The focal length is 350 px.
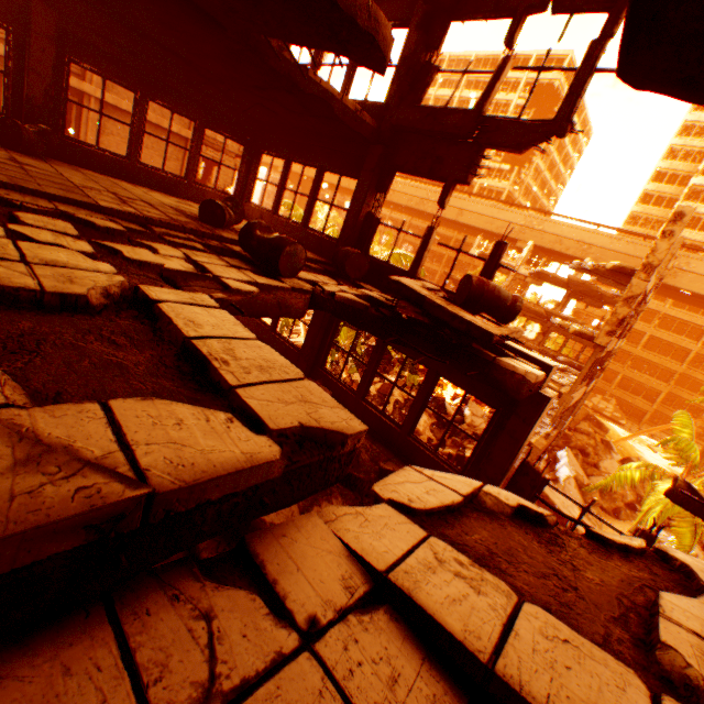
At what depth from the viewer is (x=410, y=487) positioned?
266 cm

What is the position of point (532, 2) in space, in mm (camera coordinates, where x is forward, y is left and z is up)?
(5641, -2900, 5597)

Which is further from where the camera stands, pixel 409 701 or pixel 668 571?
pixel 668 571

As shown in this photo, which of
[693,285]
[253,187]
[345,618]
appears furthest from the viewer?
[693,285]

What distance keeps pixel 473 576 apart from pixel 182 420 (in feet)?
5.67

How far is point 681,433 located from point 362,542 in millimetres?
16358

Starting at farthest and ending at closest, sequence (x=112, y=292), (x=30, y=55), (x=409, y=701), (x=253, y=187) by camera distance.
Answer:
1. (x=253, y=187)
2. (x=30, y=55)
3. (x=112, y=292)
4. (x=409, y=701)

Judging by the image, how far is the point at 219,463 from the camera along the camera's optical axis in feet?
4.23

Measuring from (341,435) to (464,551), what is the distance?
1249 mm

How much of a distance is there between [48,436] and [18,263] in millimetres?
1798

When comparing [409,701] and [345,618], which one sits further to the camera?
[345,618]

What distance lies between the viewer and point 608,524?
17.2ft

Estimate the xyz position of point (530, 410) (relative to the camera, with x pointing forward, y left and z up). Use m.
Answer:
(5.62, -2.86, -0.94)

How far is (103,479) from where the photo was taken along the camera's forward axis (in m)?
1.04

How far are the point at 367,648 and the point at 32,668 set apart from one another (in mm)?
1126

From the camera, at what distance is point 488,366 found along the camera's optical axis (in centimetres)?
494

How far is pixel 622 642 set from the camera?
184 centimetres

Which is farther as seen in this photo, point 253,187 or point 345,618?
point 253,187

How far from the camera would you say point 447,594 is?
1770mm

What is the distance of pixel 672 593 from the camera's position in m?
2.13

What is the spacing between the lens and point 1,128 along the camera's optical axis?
6.38 metres

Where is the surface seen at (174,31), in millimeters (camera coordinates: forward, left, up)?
(5324, 2687, 4850)

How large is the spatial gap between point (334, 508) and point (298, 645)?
894mm
